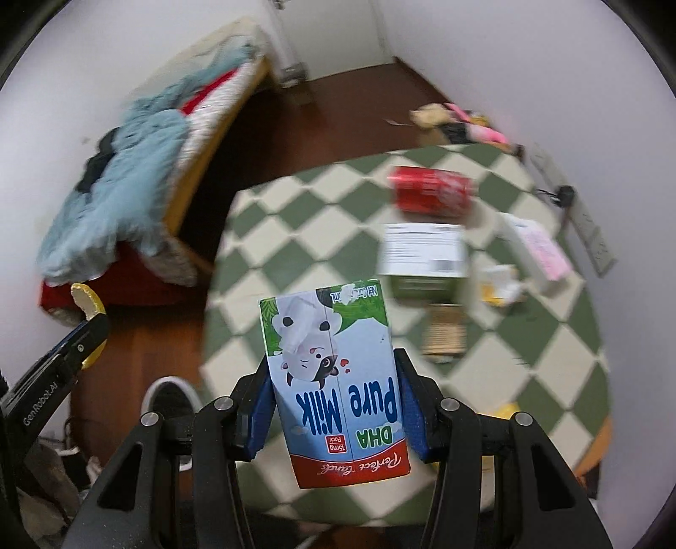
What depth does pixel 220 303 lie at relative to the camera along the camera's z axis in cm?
38.3

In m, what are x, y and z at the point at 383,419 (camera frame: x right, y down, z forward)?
(0.018, 0.050, 0.089)

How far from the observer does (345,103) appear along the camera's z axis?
1440 mm

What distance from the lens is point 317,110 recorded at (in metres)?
1.477

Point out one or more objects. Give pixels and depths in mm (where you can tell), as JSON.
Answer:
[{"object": "torn yellow wrapper", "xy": [500, 285], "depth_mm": 263}, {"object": "blue-and-white milk carton", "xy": [333, 380], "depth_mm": 93}, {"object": "green-checked table", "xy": [303, 220], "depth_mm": 409}, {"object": "brown wrapper", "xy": [443, 334], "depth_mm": 266}, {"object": "red cola can", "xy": [431, 191], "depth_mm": 298}, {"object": "peel", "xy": [87, 301]}]

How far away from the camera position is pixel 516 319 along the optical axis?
254mm

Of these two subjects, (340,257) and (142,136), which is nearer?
(340,257)

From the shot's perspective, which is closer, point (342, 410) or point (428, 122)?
point (342, 410)

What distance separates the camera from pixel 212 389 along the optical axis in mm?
320

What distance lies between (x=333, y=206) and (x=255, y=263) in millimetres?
154

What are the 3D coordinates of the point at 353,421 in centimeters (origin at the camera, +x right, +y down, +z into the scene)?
(0.7, 5.1, 8.9)

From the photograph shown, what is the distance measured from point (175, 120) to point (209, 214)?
55.2 cm

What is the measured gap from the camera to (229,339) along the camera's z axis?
0.349 metres

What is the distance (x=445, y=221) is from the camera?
0.337 metres

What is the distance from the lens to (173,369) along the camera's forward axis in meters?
0.878

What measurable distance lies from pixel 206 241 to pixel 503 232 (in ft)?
3.966

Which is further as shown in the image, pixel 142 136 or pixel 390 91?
pixel 390 91

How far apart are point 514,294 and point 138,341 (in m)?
1.434
